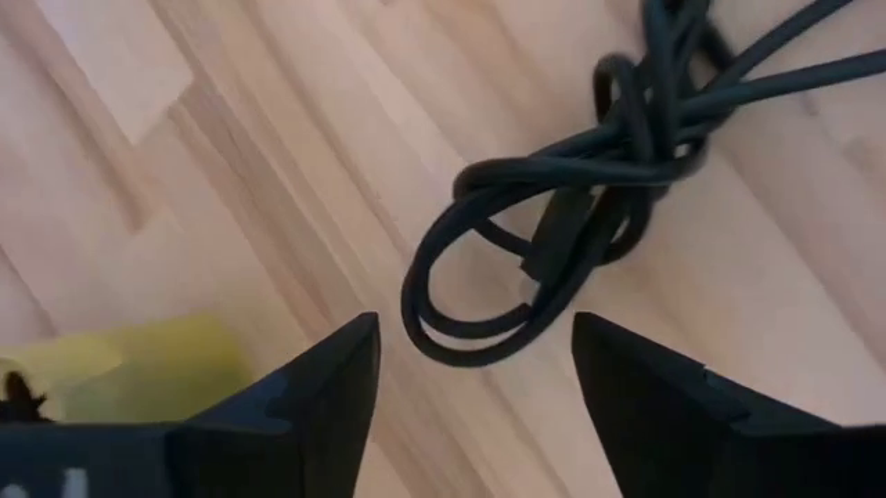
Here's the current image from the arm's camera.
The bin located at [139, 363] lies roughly 4.3 in from the fingertips.
